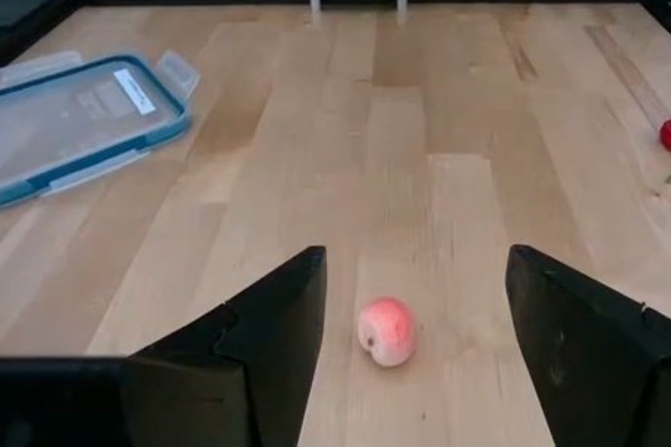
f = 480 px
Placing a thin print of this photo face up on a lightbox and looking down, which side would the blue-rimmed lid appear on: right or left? left
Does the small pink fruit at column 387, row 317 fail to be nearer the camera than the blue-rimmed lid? no
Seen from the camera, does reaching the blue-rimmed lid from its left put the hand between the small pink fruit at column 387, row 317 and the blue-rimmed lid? no
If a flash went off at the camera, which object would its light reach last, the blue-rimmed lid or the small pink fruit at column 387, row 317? the blue-rimmed lid
